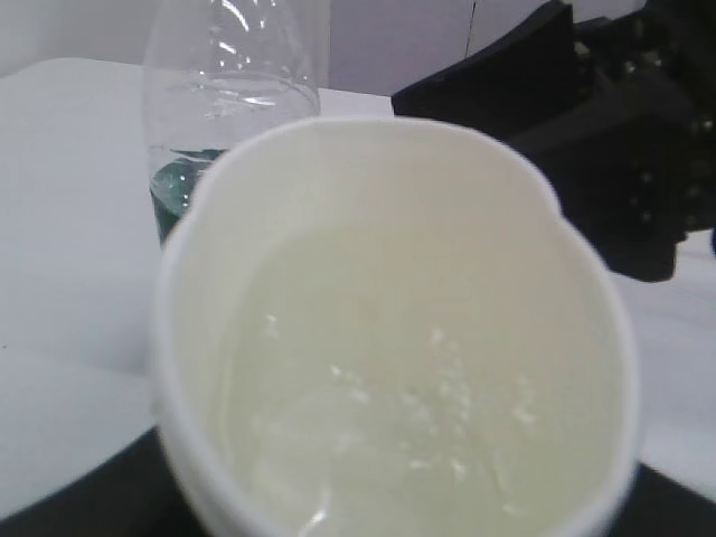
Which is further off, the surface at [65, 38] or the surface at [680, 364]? the surface at [65, 38]
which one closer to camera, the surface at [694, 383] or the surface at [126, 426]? the surface at [126, 426]
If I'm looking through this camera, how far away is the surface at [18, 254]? 28.0 cm
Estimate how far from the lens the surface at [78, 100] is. 45.0 cm
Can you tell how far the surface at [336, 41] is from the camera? 159.4 cm
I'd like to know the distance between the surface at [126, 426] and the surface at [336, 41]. 154.3 cm
